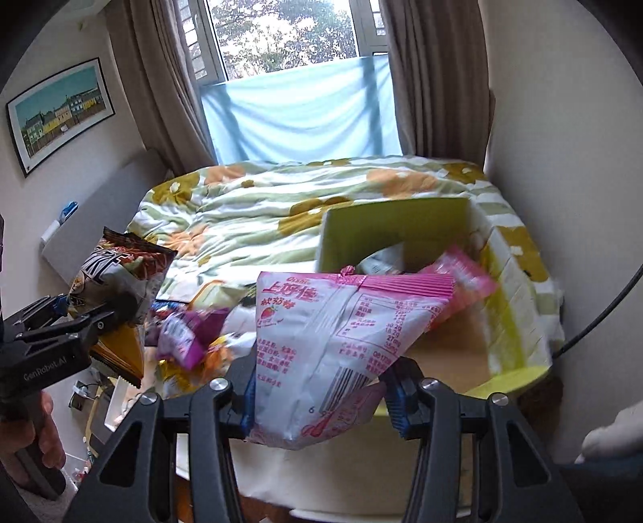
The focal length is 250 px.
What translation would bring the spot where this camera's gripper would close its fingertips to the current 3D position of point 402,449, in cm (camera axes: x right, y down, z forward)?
(9.9, 18.3, 11.1)

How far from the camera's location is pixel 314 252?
0.78 metres

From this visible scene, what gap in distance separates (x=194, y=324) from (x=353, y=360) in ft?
1.02

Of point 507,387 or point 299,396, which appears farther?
point 507,387

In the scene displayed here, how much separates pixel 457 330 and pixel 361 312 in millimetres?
308

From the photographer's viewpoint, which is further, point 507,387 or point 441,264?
point 441,264

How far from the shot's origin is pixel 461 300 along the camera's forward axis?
11.76 inches

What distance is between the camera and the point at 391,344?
0.08 metres

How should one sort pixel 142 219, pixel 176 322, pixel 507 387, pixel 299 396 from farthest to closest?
pixel 142 219 > pixel 176 322 > pixel 507 387 > pixel 299 396

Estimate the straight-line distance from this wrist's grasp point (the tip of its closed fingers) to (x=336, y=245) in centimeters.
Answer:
29.5

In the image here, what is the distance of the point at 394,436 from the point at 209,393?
0.28 meters

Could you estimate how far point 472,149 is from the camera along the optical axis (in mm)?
1130

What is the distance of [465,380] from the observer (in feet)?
0.89

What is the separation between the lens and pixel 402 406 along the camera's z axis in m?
0.07

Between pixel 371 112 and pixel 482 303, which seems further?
pixel 371 112

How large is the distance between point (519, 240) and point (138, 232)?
1.66 metres

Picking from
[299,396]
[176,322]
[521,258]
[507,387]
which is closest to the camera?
[299,396]

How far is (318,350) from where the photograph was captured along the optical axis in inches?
3.34

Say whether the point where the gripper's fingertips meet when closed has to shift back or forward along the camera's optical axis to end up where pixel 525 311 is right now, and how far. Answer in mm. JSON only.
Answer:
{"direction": "forward", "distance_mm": 81}

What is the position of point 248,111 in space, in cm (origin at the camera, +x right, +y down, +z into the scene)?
(-48.6, -108.1, 131.7)

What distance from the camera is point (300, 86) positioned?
3.886 ft

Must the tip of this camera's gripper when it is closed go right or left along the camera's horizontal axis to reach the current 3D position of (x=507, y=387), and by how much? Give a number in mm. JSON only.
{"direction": "right", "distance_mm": 178}

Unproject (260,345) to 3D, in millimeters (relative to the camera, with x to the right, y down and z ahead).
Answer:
(-24, 28, 92)

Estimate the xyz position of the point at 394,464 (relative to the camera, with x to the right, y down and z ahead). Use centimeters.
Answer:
(8.9, 23.4, 22.9)

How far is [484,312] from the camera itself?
1.048ft

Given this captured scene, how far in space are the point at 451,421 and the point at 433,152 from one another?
61.58 inches

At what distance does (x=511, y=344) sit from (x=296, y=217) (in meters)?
0.84
